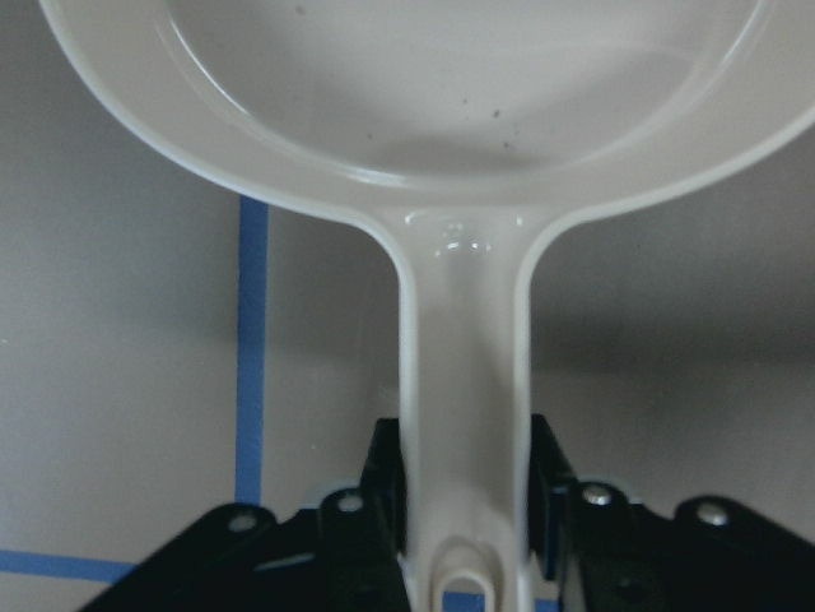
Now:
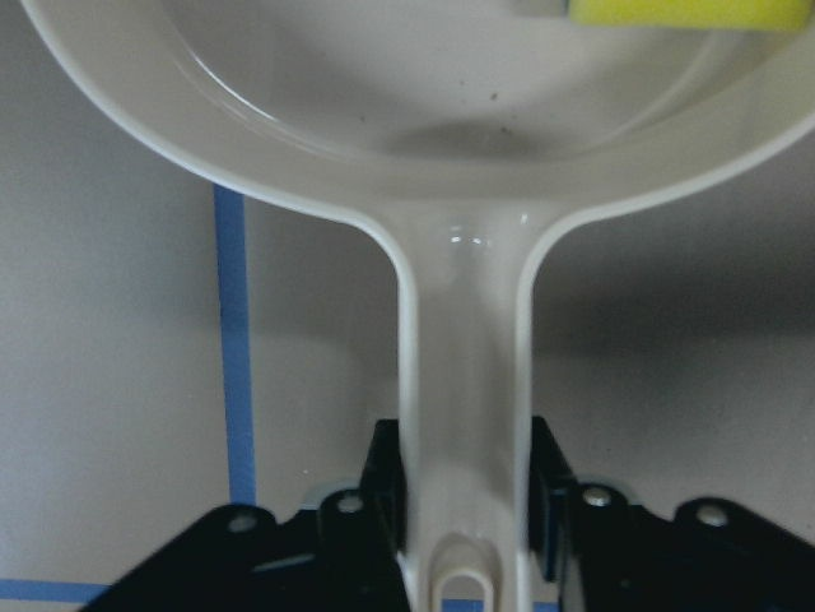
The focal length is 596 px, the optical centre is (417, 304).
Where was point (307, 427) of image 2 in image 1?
[314, 437]
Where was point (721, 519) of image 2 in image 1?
on the gripper
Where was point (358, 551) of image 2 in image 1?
on the gripper
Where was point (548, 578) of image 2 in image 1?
on the gripper
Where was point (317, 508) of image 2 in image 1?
on the gripper
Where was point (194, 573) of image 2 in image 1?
on the gripper
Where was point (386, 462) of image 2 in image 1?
on the gripper
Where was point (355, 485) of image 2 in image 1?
on the gripper
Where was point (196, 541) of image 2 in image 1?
on the gripper
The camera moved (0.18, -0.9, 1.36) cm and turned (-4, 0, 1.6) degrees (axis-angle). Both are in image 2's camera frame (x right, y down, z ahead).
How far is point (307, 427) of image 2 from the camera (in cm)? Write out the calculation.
In image 1: (314, 437)
Lens distortion: small
Without the rotation = (314, 437) rotated by (4, 0, -1.6) degrees = (318, 397)
Parallax in y = 397 − 427 = -30 px
Pixels from centre = 397 − 304 = 93 px
Depth = (focal length × move down − pixels from centre × move ahead) ÷ parallax = (596 × (-0.9) − 93 × 1.36) ÷ (-30) = (-536.4 − 126.48) ÷ (-30) = -662.88 ÷ (-30) = 22.1 cm
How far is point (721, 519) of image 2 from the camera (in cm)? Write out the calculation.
In image 1: it moves with the camera, so can't triangulate
Depth ≈ 10.0 cm
